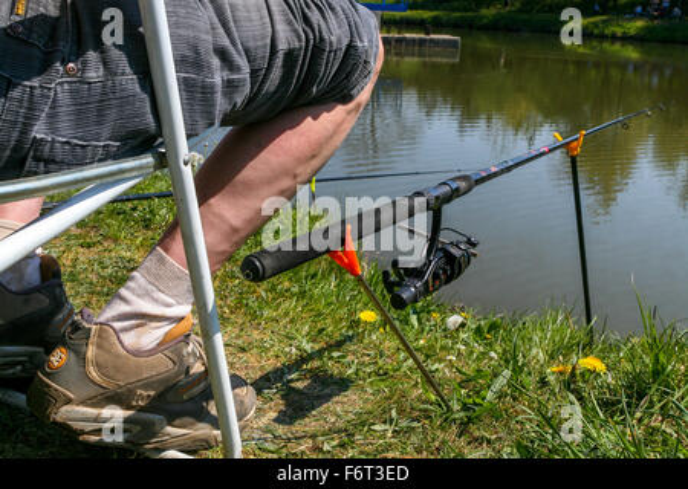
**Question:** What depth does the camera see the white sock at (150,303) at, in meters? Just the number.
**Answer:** 1.256

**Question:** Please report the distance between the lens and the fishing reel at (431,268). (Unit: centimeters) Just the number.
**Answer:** 156.1

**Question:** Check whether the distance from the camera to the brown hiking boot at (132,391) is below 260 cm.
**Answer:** Yes.

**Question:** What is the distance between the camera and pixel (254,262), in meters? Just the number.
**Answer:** 1.184

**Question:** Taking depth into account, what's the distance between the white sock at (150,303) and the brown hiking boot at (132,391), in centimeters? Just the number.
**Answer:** 11.4

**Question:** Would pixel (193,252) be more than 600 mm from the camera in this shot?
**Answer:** Yes.

